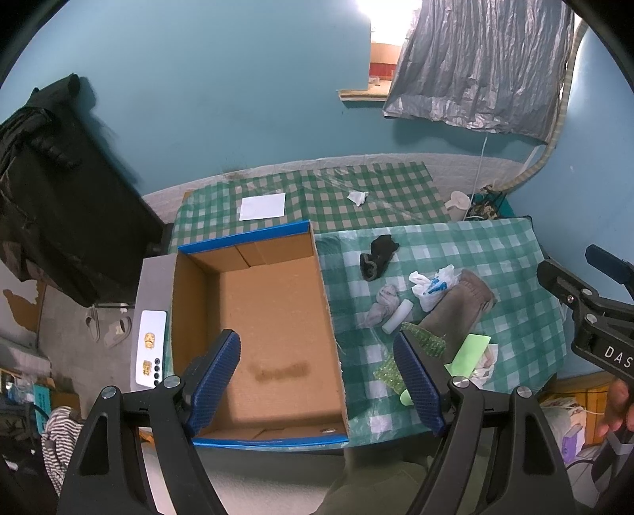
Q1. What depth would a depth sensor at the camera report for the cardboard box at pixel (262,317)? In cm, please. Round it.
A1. 41 centimetres

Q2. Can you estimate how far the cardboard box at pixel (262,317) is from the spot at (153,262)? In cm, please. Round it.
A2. 31 centimetres

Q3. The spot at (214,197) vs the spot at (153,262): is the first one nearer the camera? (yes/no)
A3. no

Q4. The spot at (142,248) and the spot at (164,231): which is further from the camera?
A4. the spot at (164,231)

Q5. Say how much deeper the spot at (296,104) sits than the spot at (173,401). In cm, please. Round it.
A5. 65 centimetres

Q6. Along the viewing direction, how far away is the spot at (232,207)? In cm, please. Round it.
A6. 97 centimetres

